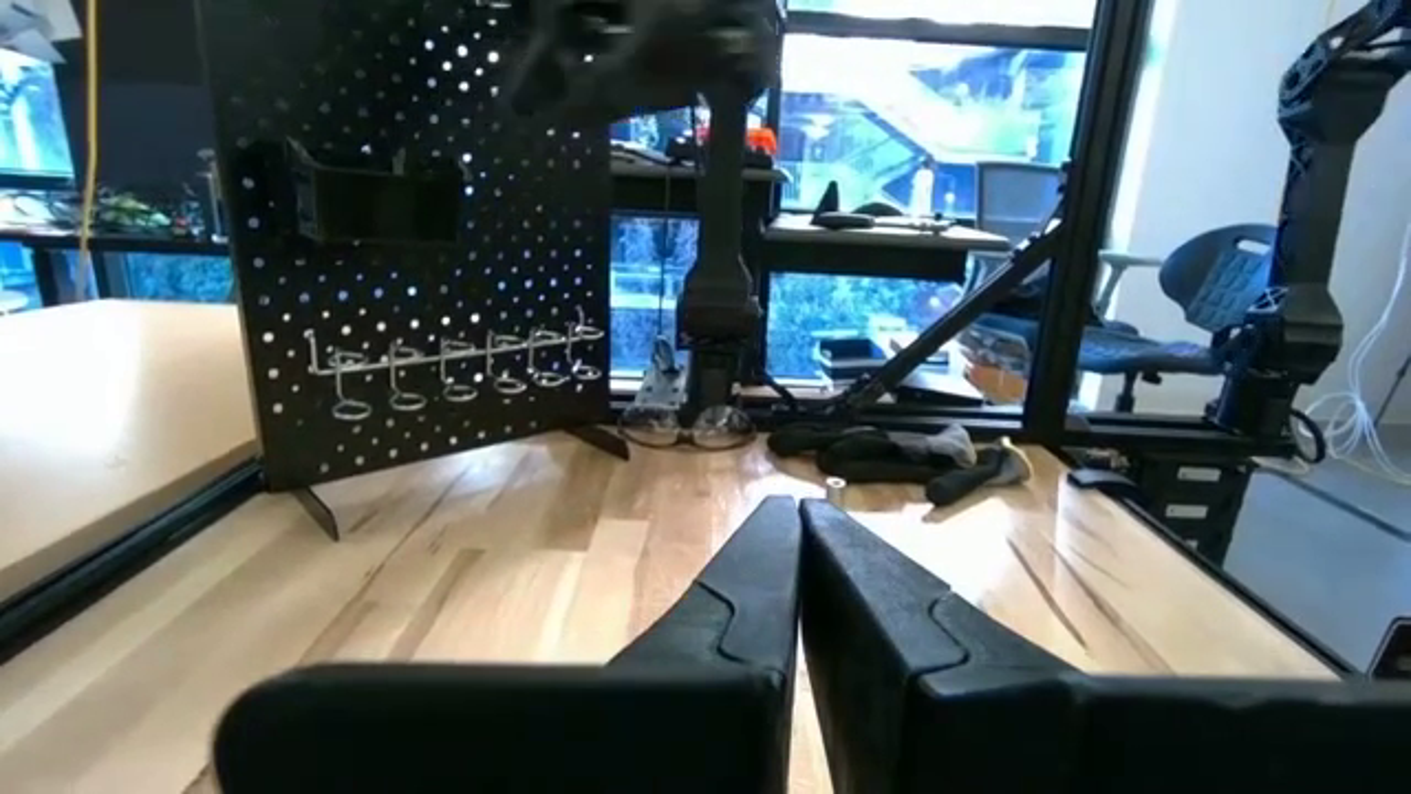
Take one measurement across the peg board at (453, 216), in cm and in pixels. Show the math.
True span ≈ 28.7 cm
Edges: (233, 246), (608, 195)
Span in the image = sqrt((608 - 233)^2 + (246 - 195)^2) = 378 px
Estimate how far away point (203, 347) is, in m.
1.004
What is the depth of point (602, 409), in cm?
67.0
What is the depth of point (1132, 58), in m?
0.653
